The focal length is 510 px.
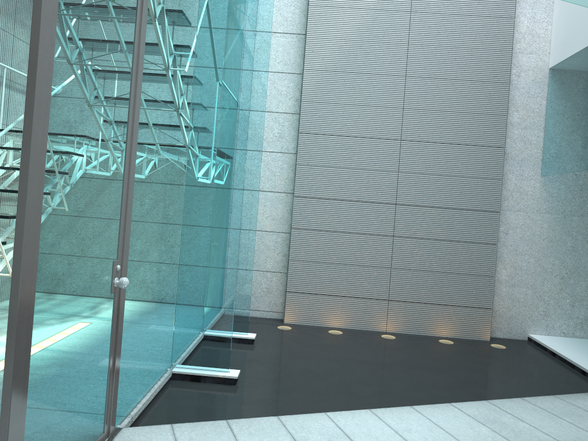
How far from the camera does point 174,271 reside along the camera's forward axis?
3.19 m

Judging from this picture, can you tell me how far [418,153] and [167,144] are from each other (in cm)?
284

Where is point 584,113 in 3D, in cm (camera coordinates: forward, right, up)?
(431, 247, 76)

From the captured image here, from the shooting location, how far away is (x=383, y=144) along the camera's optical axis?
4935 mm

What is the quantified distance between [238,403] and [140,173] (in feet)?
4.74

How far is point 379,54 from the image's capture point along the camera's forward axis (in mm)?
4932

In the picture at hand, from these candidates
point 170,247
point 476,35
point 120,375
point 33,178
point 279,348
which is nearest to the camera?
point 33,178

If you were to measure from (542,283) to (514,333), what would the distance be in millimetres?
577

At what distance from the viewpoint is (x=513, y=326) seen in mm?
5061

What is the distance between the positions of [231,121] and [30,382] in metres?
2.04

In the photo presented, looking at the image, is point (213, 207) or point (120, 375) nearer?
point (120, 375)

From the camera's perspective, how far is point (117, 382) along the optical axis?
2.31 m

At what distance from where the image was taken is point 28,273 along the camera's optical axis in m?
1.51

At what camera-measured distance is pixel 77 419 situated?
1.95 metres

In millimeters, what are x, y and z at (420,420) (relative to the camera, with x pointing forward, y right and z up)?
(2734, 680, -1170)

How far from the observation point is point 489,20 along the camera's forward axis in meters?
4.90

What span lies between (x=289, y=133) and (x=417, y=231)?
1.60m

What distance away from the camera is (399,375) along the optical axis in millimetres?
3643

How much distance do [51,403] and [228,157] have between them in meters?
1.86

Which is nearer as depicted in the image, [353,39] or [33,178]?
[33,178]

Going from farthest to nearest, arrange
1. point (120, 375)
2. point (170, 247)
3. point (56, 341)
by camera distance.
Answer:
point (170, 247) > point (120, 375) > point (56, 341)

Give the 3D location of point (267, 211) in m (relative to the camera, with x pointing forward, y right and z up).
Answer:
(5.15, -0.27, -0.09)

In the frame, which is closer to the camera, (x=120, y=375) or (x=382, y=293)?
(x=120, y=375)
